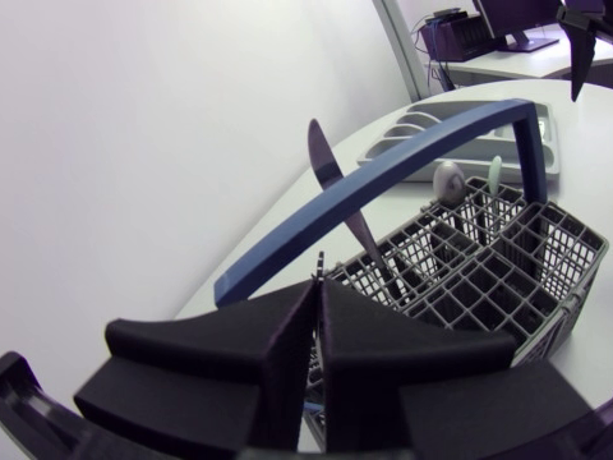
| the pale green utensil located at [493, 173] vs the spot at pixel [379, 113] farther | spot at pixel [379, 113] |
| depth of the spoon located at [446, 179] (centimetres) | 21.6 |
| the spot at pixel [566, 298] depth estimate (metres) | 0.112 |
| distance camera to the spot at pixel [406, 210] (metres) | 0.438 |
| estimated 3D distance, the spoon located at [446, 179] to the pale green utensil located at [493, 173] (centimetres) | 4.1 |
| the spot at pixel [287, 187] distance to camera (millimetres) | 737 |
